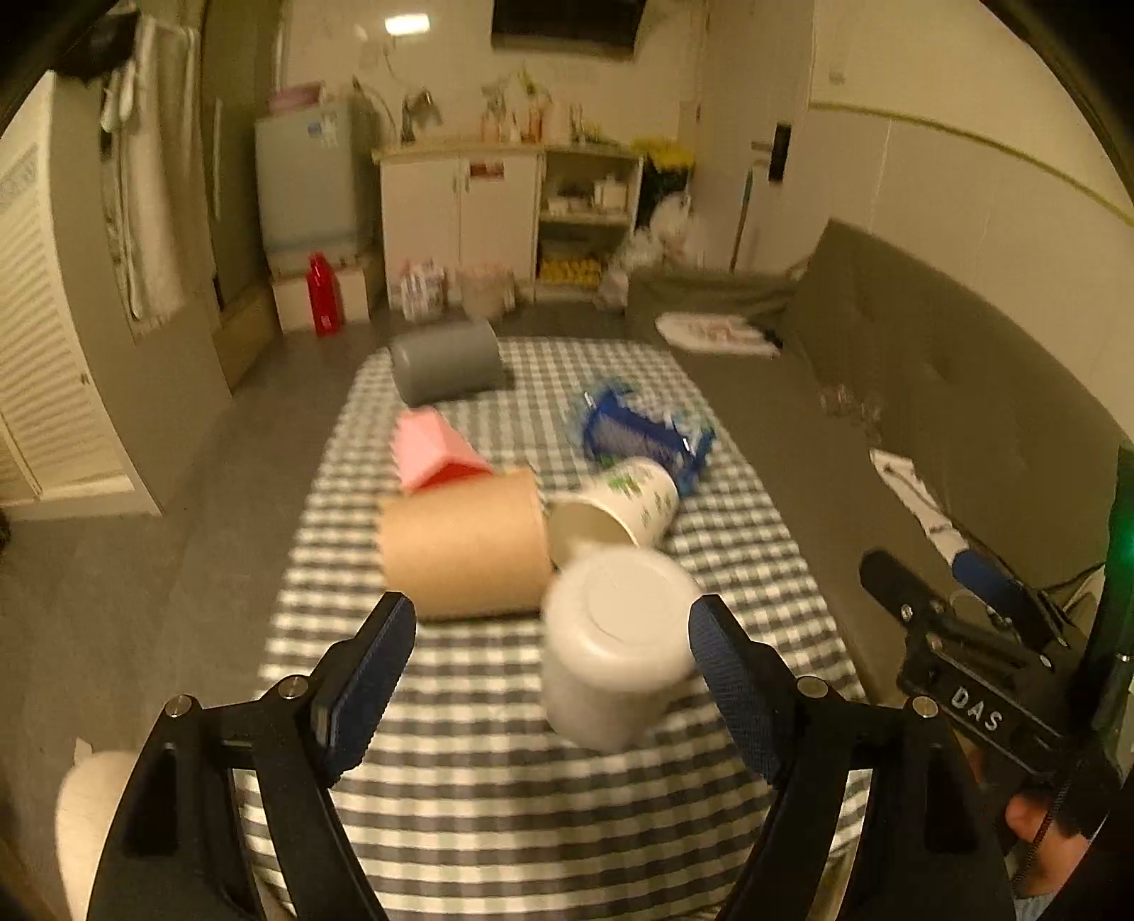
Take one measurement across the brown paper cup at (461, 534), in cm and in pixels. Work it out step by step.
Physical span ~ 7.2 cm
Opposite edges: (453, 483), (474, 615)
Apparent span = sqrt((474 - 453)**2 + (615 - 483)**2) = 134 px
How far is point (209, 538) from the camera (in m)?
0.852
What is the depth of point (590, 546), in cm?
26.7
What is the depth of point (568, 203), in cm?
179.9
